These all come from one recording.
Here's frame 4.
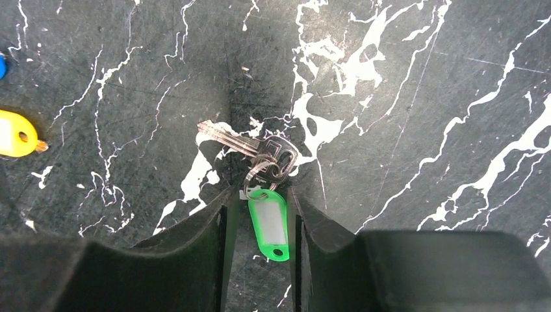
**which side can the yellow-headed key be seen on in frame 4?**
left

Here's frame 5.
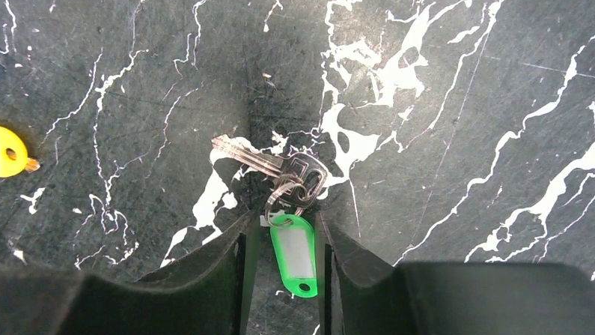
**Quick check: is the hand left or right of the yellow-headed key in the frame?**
right

